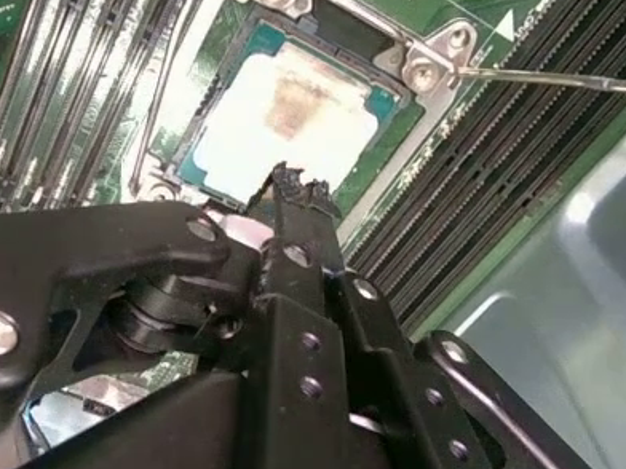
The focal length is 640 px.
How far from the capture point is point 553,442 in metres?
0.109

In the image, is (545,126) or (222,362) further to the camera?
(545,126)

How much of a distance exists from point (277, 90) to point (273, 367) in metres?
0.108

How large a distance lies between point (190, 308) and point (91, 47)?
0.315 feet

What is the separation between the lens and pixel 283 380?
80 mm

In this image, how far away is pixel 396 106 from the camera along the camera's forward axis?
18.3 cm

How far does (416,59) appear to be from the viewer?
0.574 ft

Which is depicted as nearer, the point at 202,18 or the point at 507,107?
the point at 202,18

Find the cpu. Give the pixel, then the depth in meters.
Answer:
(288, 110), 0.177 meters

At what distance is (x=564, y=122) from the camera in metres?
0.195

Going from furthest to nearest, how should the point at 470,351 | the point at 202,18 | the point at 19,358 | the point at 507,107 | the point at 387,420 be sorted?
1. the point at 507,107
2. the point at 202,18
3. the point at 470,351
4. the point at 387,420
5. the point at 19,358

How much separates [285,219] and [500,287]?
0.110m

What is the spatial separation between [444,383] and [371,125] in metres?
0.096

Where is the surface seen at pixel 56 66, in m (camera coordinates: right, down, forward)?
(-0.071, -0.047, 0.170)

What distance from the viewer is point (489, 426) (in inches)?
4.29

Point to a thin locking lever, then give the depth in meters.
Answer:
(585, 78), 0.139 meters

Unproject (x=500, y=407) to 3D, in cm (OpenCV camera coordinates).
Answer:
(3.2, 3.0, 11.1)

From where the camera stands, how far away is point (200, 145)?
0.182 m

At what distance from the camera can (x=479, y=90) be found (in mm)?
188
